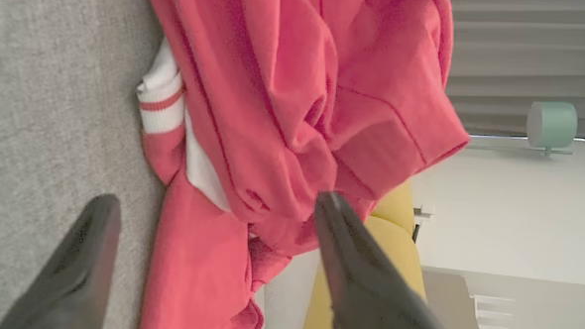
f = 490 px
Give an estimate of the distance between the surface at column 533, row 88 and the surface at column 353, row 5. Tell me briefly.
Answer:
approx 12.4 ft
For this image, determine the depth of the surface at column 208, row 147. Tell me briefly.
Answer:
Approximately 0.5 ft.
Quick check: how far is the garment located at column 274, row 51 from the surface at column 475, row 219? Tell me briefly.
Answer:
Somewhere around 8.2 ft.
Estimate depth: the surface at column 475, row 219. Tell me briefly.
Answer:
The depth is 8.1 ft.
Does the garment located at column 274, row 51 lie farther from the camera than the surface at column 447, row 243? Return a boolean.
Answer:
False
